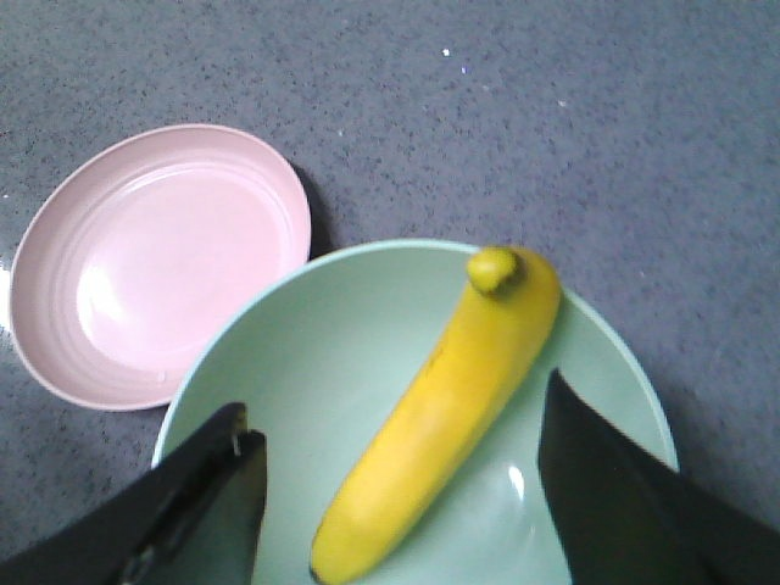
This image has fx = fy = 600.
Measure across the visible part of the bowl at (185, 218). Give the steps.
Physical size: about 19.4 cm
Edge pixels: (33, 375), (262, 142)
Size in pixels = sqrt((262 - 33)^2 + (375 - 142)^2) = 327 px
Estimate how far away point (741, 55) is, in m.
0.39
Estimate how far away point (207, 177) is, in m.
0.41
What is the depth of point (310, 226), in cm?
35.4
